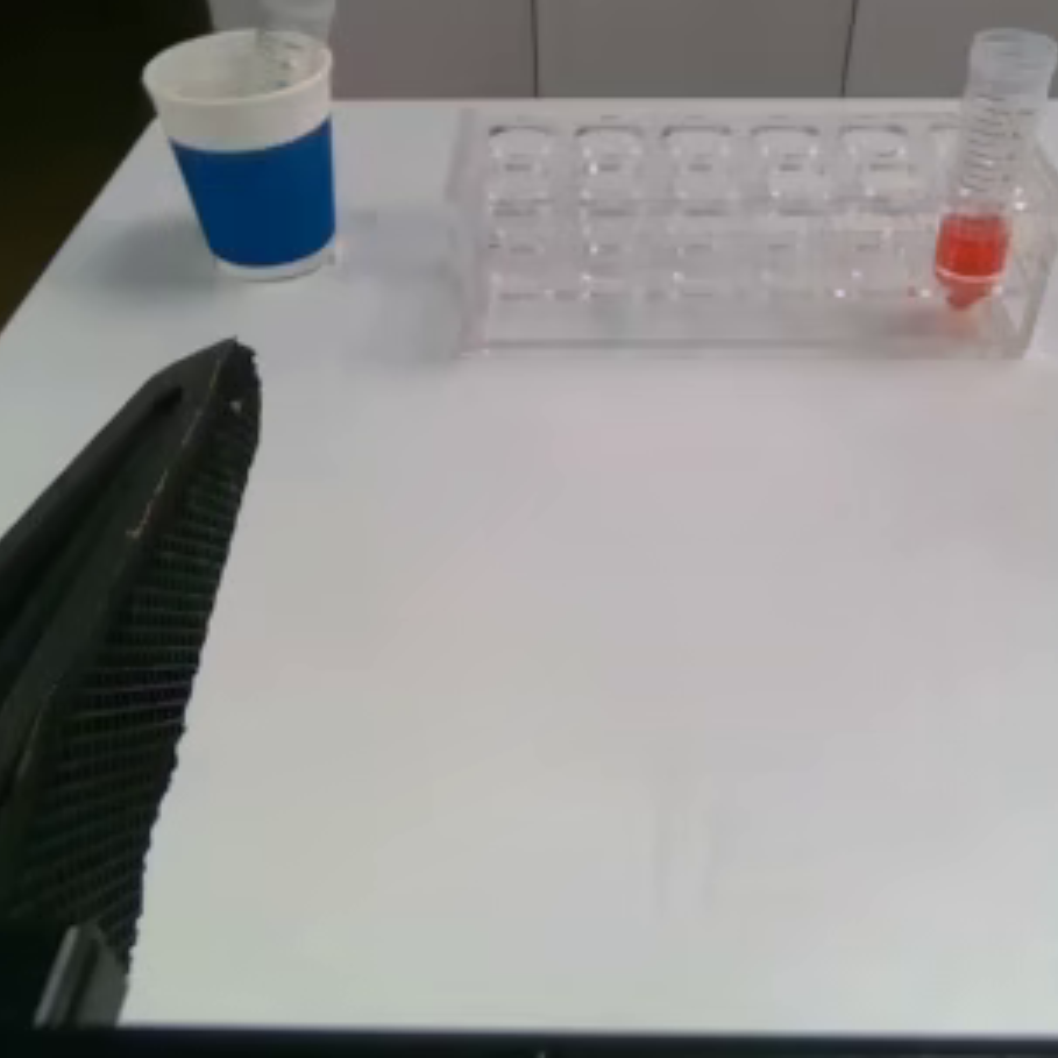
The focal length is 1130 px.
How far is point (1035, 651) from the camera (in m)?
0.350
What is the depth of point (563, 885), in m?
0.294
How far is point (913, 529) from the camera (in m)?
0.392
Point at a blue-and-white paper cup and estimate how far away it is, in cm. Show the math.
Location: (239, 82)
Endpoints: (236, 33), (242, 274)
Size in pixels = sqrt((242 - 236)**2 + (274 - 33)**2) = 241 px
True size ~ 10.7 cm
Depth = focal length * true size / size in pixels = 1130 * 10.7 / 241 = 50.2 cm
